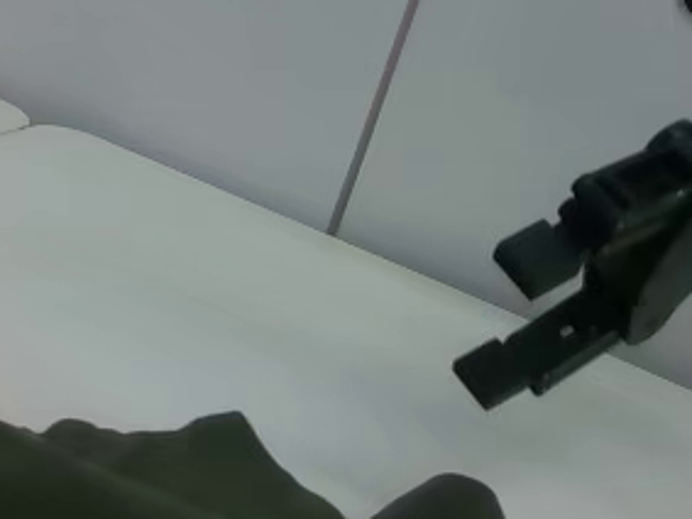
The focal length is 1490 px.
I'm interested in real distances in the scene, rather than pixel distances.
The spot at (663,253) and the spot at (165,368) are 20.2 centimeters apart.
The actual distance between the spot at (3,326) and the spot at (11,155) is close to 21.2 centimeters.
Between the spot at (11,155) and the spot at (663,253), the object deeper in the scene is the spot at (11,155).
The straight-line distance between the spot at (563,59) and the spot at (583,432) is 21.1 centimeters.
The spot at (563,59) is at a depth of 79.5 centimeters.
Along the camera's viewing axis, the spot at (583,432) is 69.3 centimeters out.
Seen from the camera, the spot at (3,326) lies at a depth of 58.6 centimeters.
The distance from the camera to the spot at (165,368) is 60.2 centimeters.
